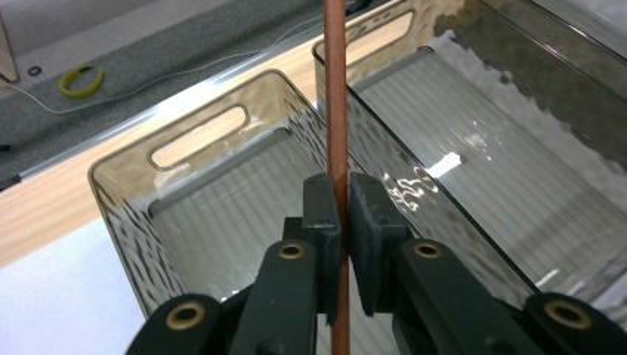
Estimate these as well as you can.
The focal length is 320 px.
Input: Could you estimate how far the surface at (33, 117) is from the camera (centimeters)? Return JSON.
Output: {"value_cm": 122.7}
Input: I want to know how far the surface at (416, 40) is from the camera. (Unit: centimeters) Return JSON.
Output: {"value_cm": 33.7}
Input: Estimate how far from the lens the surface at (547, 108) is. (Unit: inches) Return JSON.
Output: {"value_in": 10.8}
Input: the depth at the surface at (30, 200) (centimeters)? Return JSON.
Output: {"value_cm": 31.3}
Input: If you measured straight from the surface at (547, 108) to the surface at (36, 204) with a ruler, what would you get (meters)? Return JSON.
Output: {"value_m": 0.482}
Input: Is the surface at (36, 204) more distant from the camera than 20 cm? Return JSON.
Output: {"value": true}
